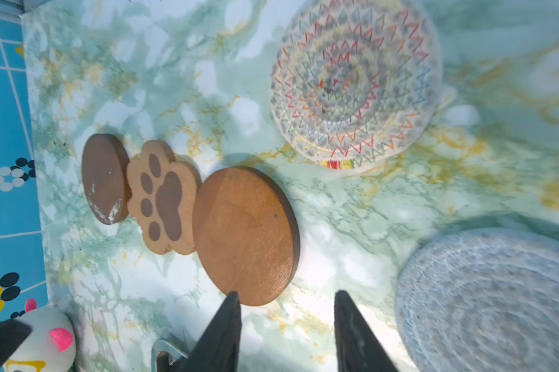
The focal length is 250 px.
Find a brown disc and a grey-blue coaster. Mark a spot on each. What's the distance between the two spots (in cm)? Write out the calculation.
Brown disc: pixel (247, 245), depth ~ 20.0 cm
Grey-blue coaster: pixel (510, 307), depth ~ 12.3 cm
Offset across the image ~ 13.9 cm
Depth offset = 20.0 - 12.3 = 7.7 cm
Total distance = sqrt(offset across the image**2 + depth offset**2) = sqrt(13.9**2 + 7.7**2) = 15.9 cm
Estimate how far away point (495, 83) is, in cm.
12.3
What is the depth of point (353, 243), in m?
0.164
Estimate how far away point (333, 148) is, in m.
0.160
